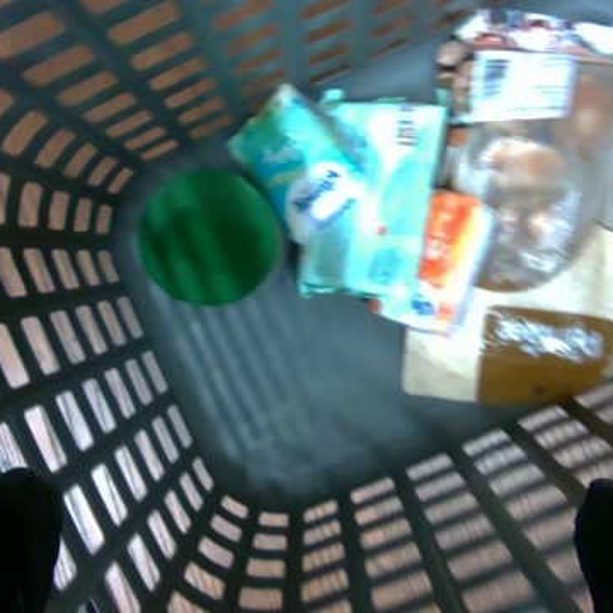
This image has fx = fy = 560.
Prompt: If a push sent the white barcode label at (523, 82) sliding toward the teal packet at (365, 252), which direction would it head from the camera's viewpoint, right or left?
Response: left

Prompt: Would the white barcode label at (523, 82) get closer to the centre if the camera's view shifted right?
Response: yes

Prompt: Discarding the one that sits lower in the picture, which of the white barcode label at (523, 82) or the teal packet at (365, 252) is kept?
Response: the white barcode label

